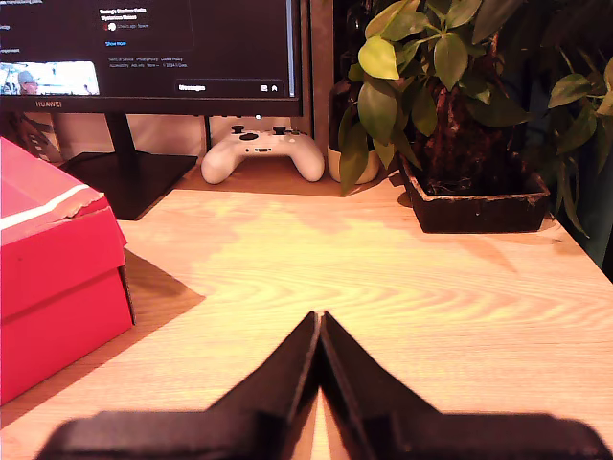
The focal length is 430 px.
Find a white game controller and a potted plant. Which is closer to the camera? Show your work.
White game controller: pixel (283, 143), depth ≈ 56.8 cm
Potted plant: pixel (437, 103), depth ≈ 42.9 cm
Comparison: 42.9 < 56.8
Closer to the camera: potted plant
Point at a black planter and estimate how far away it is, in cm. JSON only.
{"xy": [442, 213], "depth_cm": 42.5}
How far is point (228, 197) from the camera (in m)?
0.53
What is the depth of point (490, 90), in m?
0.39
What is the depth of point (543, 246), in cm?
41.3
